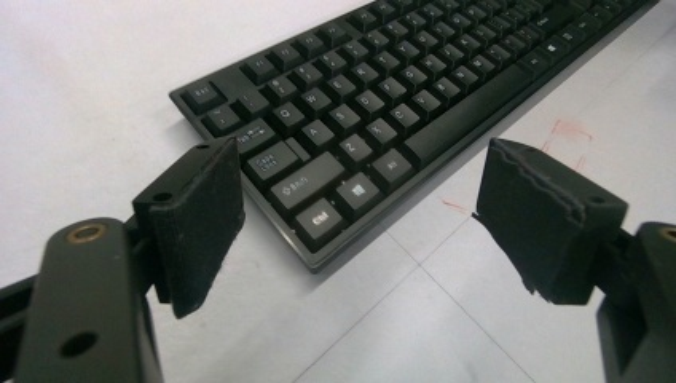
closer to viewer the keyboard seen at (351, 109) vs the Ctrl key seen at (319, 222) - The Ctrl key
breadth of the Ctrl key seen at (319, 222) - 2.0 cm
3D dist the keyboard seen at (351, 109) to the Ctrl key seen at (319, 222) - 7.1 cm
